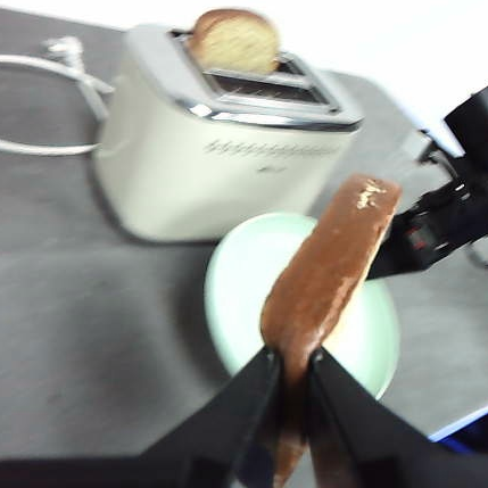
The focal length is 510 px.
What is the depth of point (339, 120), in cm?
54.0
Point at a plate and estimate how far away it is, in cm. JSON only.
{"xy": [255, 251], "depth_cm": 49.4}
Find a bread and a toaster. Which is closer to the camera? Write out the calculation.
Bread: pixel (234, 40), depth ≈ 52.0 cm
Toaster: pixel (201, 151), depth ≈ 46.5 cm
Depths: 46.5 < 52.0
Answer: toaster
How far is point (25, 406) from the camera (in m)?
0.385
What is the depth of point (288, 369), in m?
0.115
